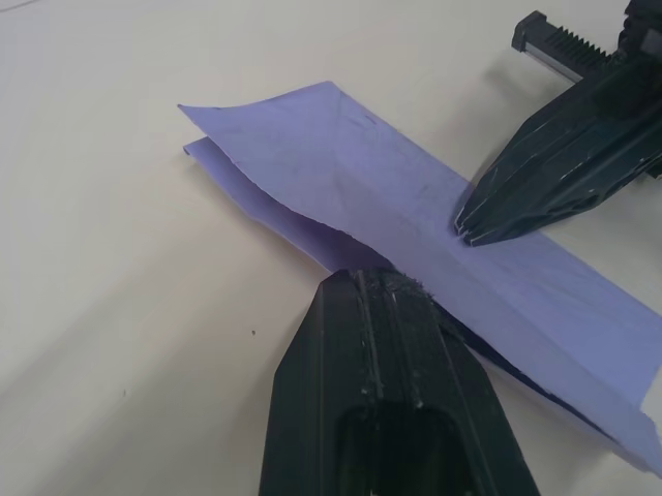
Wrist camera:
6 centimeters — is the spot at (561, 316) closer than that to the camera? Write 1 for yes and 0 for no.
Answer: 0
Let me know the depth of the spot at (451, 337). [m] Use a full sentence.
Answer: The spot at (451, 337) lies at roughly 0.068 meters from the camera.
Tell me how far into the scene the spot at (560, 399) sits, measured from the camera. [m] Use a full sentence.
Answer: The distance from the camera to the spot at (560, 399) is 0.088 meters.
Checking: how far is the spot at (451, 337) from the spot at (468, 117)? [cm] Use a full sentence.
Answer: The actual distance between the spot at (451, 337) and the spot at (468, 117) is close to 12.1 centimeters.
